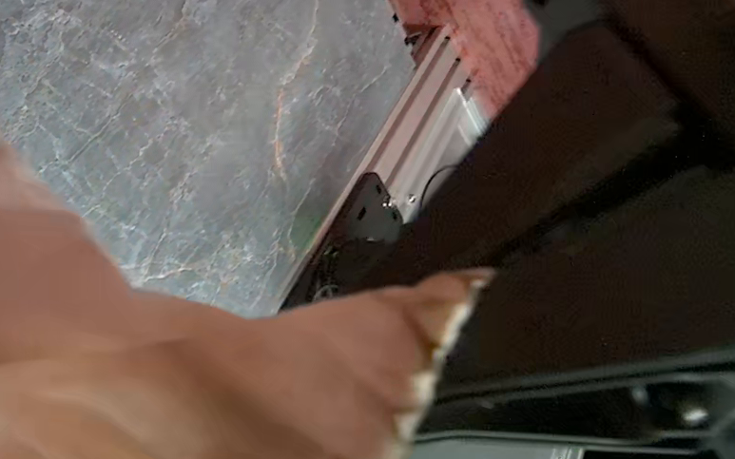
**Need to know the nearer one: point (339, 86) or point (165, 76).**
point (165, 76)

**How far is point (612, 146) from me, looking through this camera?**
9.7 cm

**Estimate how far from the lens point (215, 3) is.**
48.9 cm

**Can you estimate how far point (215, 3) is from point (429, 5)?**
31.9 cm

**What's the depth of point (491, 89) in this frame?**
78.9 cm

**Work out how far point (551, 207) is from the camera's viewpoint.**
9.8 cm

